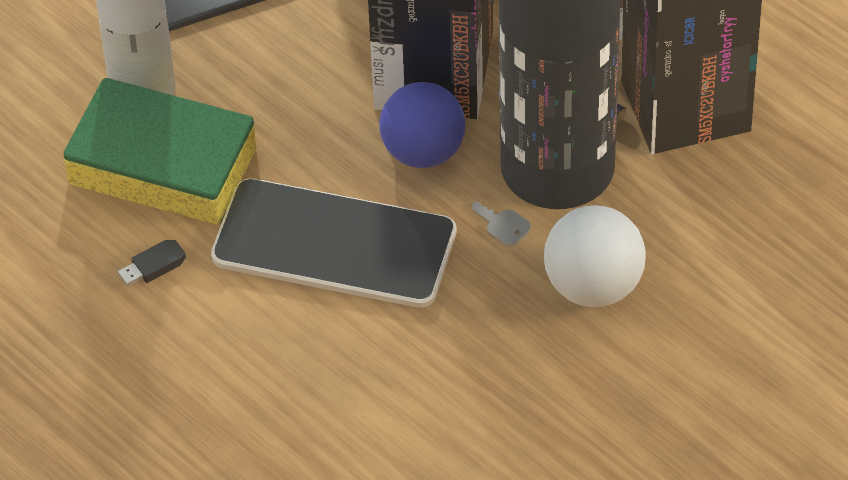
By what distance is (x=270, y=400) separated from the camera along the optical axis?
220.0cm

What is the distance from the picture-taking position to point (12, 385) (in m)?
2.212

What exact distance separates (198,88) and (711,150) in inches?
13.74

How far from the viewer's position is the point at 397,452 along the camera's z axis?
7.133 ft

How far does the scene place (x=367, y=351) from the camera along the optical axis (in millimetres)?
2221

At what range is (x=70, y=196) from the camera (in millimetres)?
2303

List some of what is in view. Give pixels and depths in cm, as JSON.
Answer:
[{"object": "plug", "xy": [153, 262], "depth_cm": 225.7}, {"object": "phone", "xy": [334, 242], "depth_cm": 226.4}]

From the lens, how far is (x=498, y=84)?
7.718 feet

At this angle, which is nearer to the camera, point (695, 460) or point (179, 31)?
point (695, 460)

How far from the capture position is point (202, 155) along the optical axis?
2.279 metres

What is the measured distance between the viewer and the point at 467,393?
7.218ft

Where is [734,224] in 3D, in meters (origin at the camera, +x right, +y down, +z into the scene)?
(0.203, -0.010, 2.276)

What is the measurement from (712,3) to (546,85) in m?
0.120

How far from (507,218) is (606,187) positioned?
0.233 ft

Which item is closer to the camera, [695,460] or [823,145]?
[695,460]

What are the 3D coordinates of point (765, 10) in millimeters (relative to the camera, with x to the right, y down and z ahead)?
(234, -157, 2387)

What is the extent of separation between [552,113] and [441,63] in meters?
0.115
